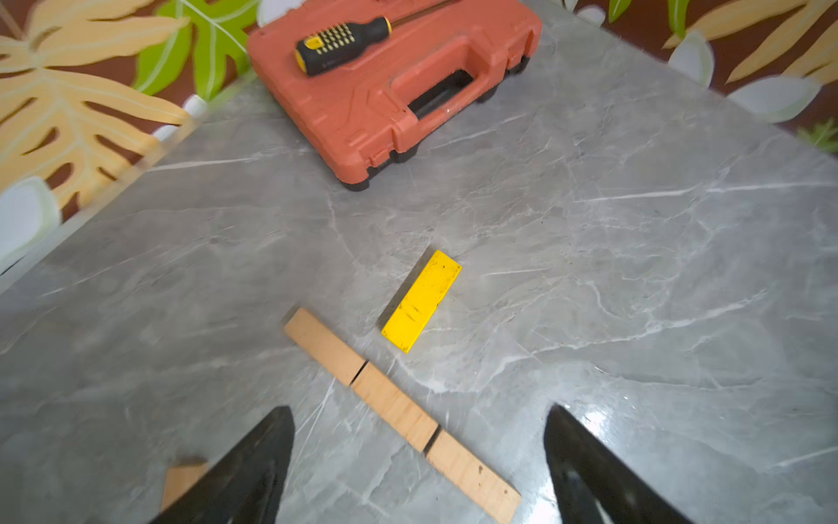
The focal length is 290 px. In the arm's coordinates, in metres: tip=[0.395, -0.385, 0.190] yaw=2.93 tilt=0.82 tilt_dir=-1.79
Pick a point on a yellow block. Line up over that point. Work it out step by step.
Yellow block: at (408, 321)
Going straight down, the gripper lands at: (416, 391)
Gap right in the image ≈ -0.007 m
Gap up in the image ≈ 0.056 m
Image right, in the arm's axes = (cos(yaw), sin(yaw)) = (cos(2.93), sin(2.93)) = (-0.978, 0.210)
Image up, in the arm's axes = (-sin(yaw), cos(yaw)) = (-0.210, -0.978)
Move = gap right × image right + gap up × image up = -0.007 × (-0.978, 0.210) + 0.056 × (-0.210, -0.978) = (-0.005, -0.056) m
New position = tip + move = (0.395, -0.385) + (-0.005, -0.056) = (0.390, -0.441) m
Length of the move = √((-0.005)² + (-0.056)²) = 0.056 m
Lined up already (within 0.02 m)? 0.056 ≥ 0.02, so no
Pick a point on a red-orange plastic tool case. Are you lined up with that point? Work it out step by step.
Red-orange plastic tool case: at (455, 49)
Going straight down, the gripper lands at: (416, 391)
Gap right in the image ≈ 0.040 m
Gap up in the image ≈ 0.307 m
Image right, in the arm's axes = (cos(yaw), sin(yaw)) = (cos(2.93), sin(2.93)) = (-0.978, 0.210)
Image up, in the arm's axes = (-sin(yaw), cos(yaw)) = (-0.210, -0.978)
Move = gap right × image right + gap up × image up = 0.040 × (-0.978, 0.210) + 0.307 × (-0.210, -0.978) = (-0.104, -0.292) m
New position = tip + move = (0.395, -0.385) + (-0.104, -0.292) = (0.291, -0.677) m
Length of the move = √((-0.104)² + (-0.292)²) = 0.310 m
Lined up (within 0.02 m)? 0.310 ≥ 0.02, so no
